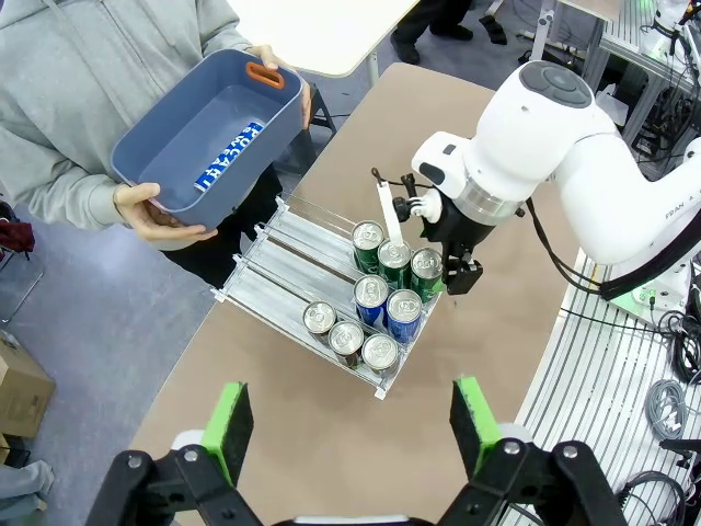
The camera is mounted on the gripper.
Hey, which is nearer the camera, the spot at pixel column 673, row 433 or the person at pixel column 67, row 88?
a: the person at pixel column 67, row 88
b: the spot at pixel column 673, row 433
a: the person at pixel column 67, row 88
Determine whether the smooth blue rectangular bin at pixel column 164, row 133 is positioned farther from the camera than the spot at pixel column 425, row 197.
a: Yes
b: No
a: Yes
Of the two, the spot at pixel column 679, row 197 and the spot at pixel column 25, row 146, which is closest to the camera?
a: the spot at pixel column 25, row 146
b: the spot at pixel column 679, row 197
b: the spot at pixel column 679, row 197
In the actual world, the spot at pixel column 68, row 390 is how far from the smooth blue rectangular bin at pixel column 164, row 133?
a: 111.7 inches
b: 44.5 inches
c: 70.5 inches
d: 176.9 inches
c: 70.5 inches
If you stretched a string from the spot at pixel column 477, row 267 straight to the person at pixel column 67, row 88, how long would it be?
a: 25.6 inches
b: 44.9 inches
a: 25.6 inches
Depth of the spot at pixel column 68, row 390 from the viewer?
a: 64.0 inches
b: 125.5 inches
a: 64.0 inches
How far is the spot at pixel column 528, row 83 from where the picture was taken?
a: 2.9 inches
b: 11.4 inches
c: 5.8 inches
b: 11.4 inches
